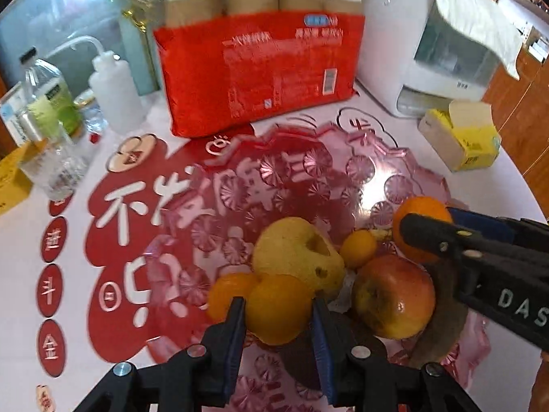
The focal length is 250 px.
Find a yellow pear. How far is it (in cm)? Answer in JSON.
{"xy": [296, 251], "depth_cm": 16.3}
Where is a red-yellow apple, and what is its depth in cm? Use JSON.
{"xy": [393, 296], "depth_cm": 15.5}
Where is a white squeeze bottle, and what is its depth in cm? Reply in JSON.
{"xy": [114, 89], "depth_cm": 23.7}
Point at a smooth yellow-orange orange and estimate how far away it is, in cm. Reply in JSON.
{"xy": [278, 312], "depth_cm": 11.3}
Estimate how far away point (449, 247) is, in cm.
9.4
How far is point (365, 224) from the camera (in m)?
0.236
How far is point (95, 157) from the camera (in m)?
0.279
